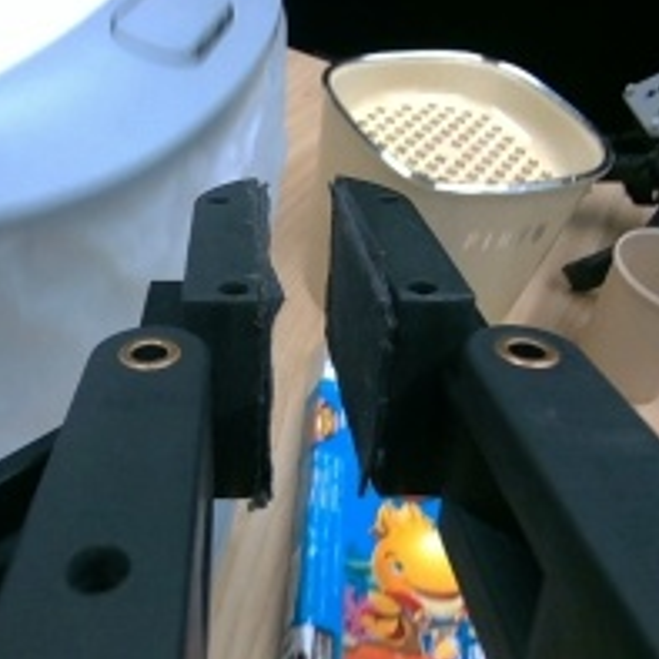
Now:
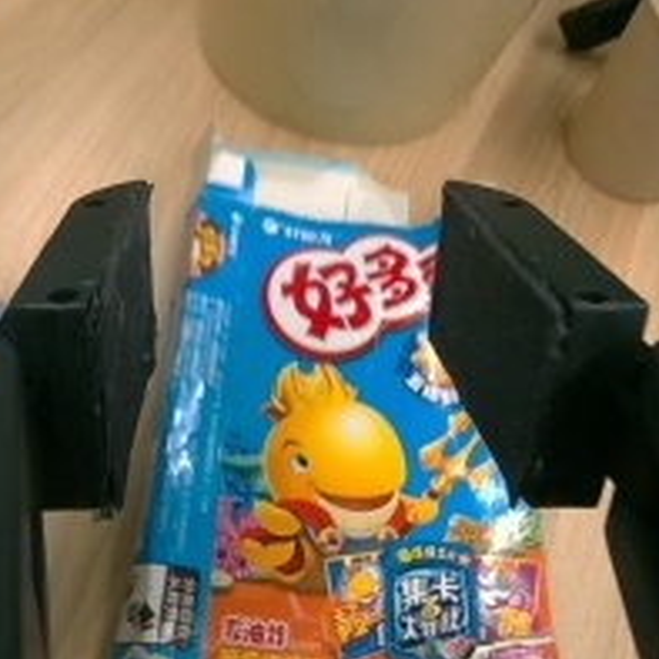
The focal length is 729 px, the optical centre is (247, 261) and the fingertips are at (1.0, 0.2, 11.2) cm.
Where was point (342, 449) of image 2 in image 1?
[426, 560]
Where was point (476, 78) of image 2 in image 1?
[506, 311]
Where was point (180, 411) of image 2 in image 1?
[314, 529]
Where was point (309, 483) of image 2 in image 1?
[405, 581]
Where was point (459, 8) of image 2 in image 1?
[489, 268]
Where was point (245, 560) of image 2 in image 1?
[365, 628]
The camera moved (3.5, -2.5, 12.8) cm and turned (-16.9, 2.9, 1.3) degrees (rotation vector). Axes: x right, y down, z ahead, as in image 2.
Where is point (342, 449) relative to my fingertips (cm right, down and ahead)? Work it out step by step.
In image 1: (426, 560)
Lens distortion: small
With the camera's turn undone = (426, 560) rotated by (16.9, -2.9, -1.3) degrees = (380, 325)
Parallax in y = 325 − 449 = -124 px
Pixels from centre = 325 − 261 = 64 px
Depth = (focal length × move down − pixels from centre × move ahead) ÷ parallax = (729 × (-2.5) − 64 × 12.8) ÷ (-124) = (-1822.5 − 819.2) ÷ (-124) = -2641.7 ÷ (-124) = 21.3 cm
Right of the camera = (x − centre x) × depth ÷ focal length = (342 − 247) × 21.3 ÷ 729 = 2.8 cm
Down from the camera = (y − centre y) × depth ÷ focal length = (449 − 261) × 21.3 ÷ 729 = 5.5 cm
Offset = (right, down, depth) − fingertips = (2.8, 5.5, 21.3) − (1.0, 0.2, 11.2) = (1.8, 5.3, 10.1) cm
Would the fingertips close on that exact spot? no
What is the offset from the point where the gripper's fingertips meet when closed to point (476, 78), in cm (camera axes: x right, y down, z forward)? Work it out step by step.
In image 1: (506, 311)
Lens distortion: small, but the parallax is too slight for a reliable depth
Estimated depth ≈ 30.7 cm
Right of the camera = (x − centre x) × depth ÷ focal length = (476 − 247) × 30.7 ÷ 729 = 9.6 cm
Down from the camera = (y − centre y) × depth ÷ focal length = (78 − 261) × 30.7 ÷ 729 = -7.7 cm
Offset = (right, down, depth) − fingertips = (9.6, -7.7, 30.7) − (1.0, 0.2, 11.2) = (8.6, -7.9, 19.5) cm
Would the fingertips close on that exact spot? no
